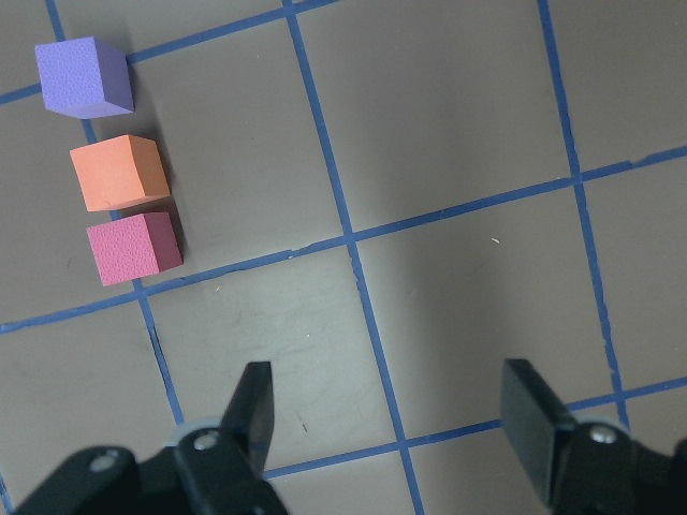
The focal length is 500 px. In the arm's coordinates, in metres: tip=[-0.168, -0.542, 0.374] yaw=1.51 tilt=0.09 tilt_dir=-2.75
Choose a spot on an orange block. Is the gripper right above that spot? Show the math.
Orange block: at (120, 172)
Where the gripper would land: (386, 249)
Gap right in the picture ≈ -0.254 m
Gap up in the picture ≈ 0.085 m
Picture right, in the arm's axes = (cos(yaw), sin(yaw)) = (cos(1.51), sin(1.51)) = (0.061, 0.998)
Picture up, in the arm's axes = (-sin(yaw), cos(yaw)) = (-0.998, 0.061)
Move = gap right × picture right + gap up × picture up = -0.254 × (0.061, 0.998) + 0.085 × (-0.998, 0.061) = (-0.100, -0.248) m
New position = tip + move = (-0.168, -0.542) + (-0.100, -0.248) = (-0.268, -0.790) m
Distance to move = √((-0.100)² + (-0.248)²) = 0.267 m
Lined up (within 0.02 m)? 0.267 ≥ 0.02, so no
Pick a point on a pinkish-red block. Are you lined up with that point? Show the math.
Pinkish-red block: at (134, 247)
Where the gripper would land: (386, 249)
Gap right in the picture ≈ -0.245 m
Gap up in the picture ≈ 0.012 m
Picture right, in the arm's axes = (cos(yaw), sin(yaw)) = (cos(1.51), sin(1.51)) = (0.061, 0.998)
Picture up, in the arm's axes = (-sin(yaw), cos(yaw)) = (-0.998, 0.061)
Move = gap right × picture right + gap up × picture up = -0.245 × (0.061, 0.998) + 0.012 × (-0.998, 0.061) = (-0.027, -0.244) m
New position = tip + move = (-0.168, -0.542) + (-0.027, -0.244) = (-0.195, -0.786) m
Distance to move = √((-0.027)² + (-0.244)²) = 0.245 m
Lined up (within 0.02 m)? 0.245 ≥ 0.02, so no
